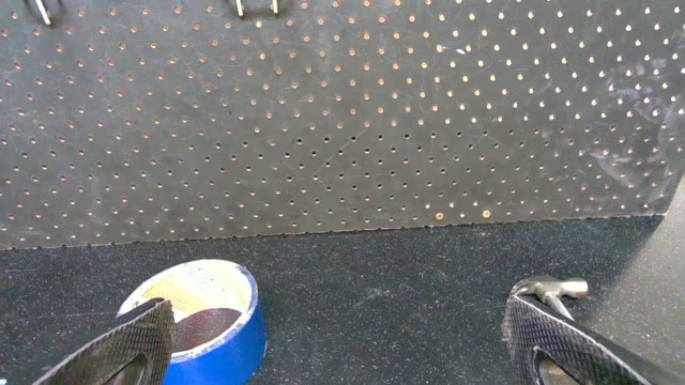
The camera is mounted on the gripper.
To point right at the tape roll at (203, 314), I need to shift 4.6 inches to the left and 5.9 inches down.
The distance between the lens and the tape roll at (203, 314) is 11.4 inches.
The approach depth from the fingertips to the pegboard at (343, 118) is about 9.5 inches.
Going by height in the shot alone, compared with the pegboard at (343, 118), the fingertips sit lower.
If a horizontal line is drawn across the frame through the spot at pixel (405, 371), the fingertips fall above it.
